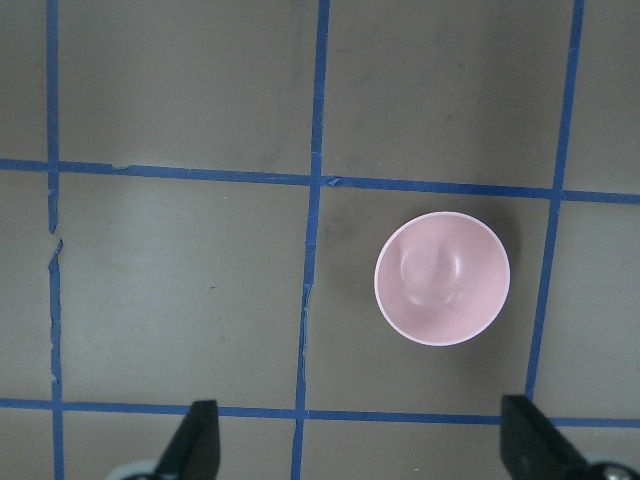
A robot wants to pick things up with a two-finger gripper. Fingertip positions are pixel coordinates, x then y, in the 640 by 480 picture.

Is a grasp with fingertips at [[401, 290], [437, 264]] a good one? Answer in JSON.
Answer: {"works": false, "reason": "misses"}

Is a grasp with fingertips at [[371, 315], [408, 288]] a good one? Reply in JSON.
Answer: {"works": true}

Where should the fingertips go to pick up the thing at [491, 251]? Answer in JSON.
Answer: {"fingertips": [[447, 253], [481, 212]]}

